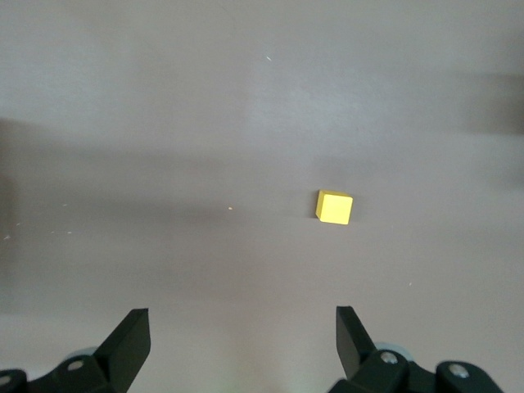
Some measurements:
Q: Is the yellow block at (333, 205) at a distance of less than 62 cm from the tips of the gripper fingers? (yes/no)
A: yes
